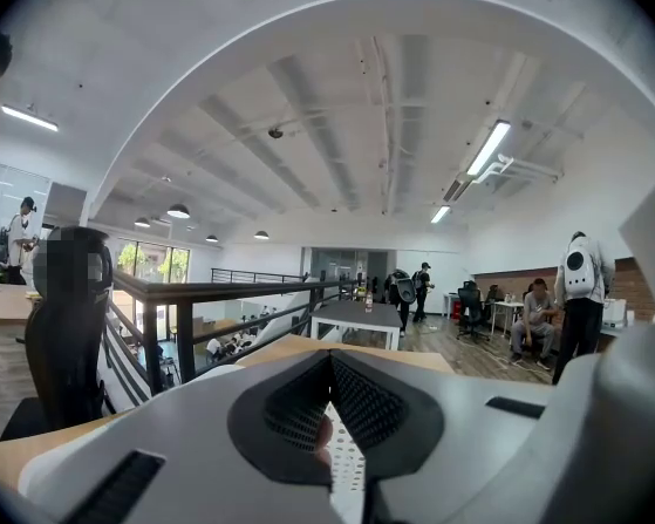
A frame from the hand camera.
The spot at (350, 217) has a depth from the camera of 636cm.
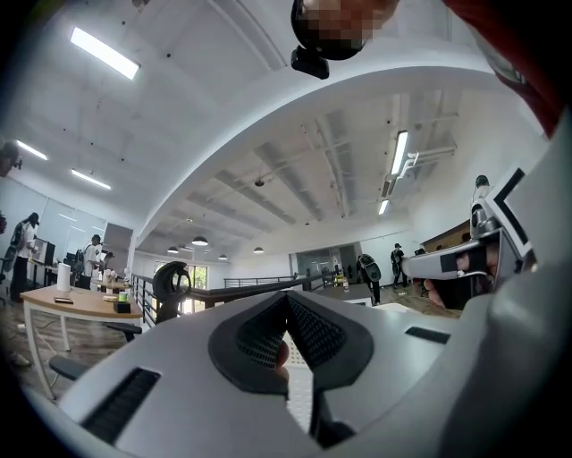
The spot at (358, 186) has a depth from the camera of 411cm.
